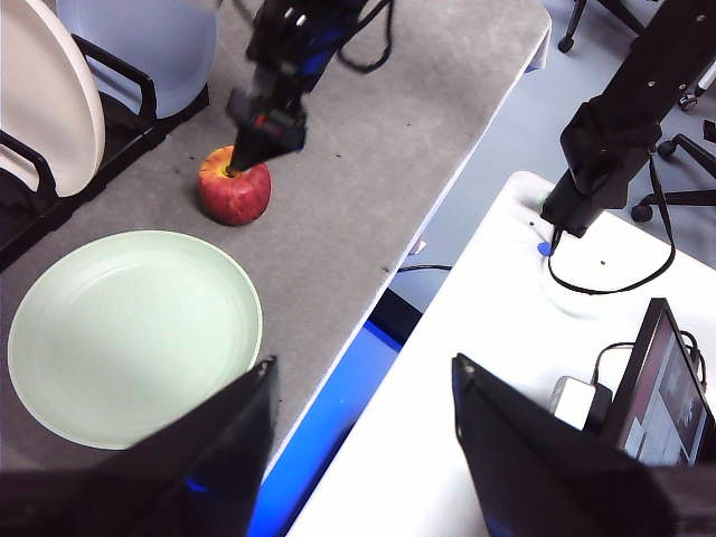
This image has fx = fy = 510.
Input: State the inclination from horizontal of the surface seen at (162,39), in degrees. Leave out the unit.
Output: 51
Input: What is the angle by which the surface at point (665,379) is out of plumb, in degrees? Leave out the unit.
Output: 54
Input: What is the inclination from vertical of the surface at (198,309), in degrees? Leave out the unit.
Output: 88
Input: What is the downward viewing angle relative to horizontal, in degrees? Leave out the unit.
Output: 59
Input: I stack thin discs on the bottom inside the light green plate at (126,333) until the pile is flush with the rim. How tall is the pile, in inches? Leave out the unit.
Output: 0.8
